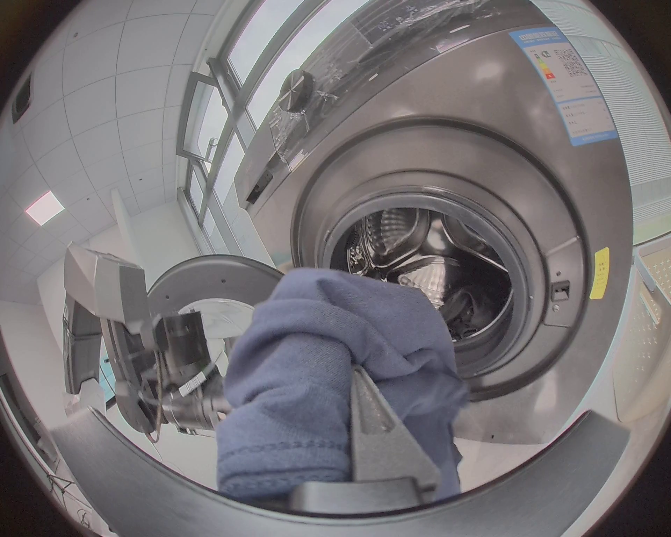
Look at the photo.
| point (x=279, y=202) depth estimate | 30.3 cm. |
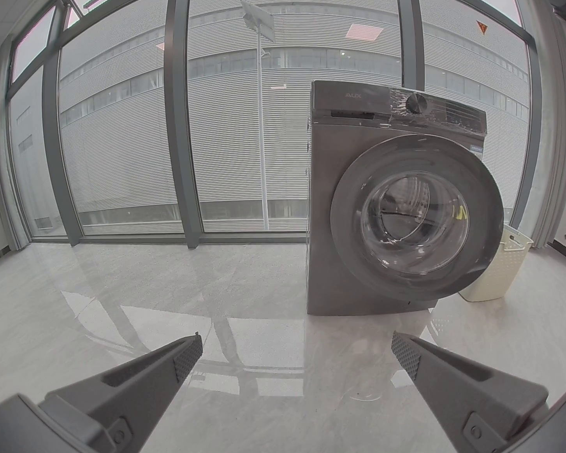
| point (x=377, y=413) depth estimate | 40.5 cm. |
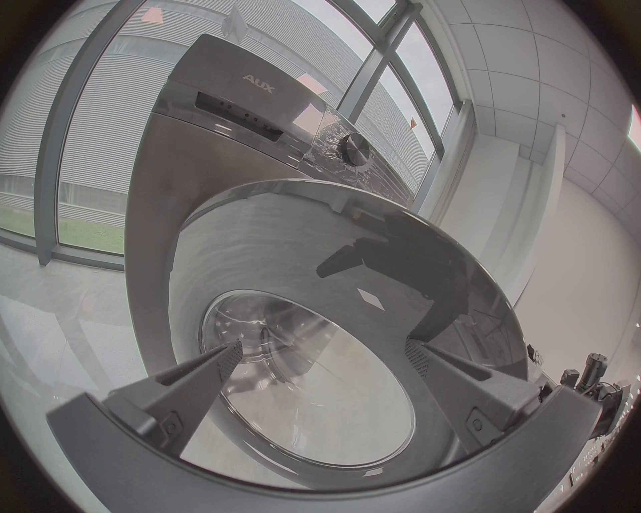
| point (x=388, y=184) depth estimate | 36.3 cm. |
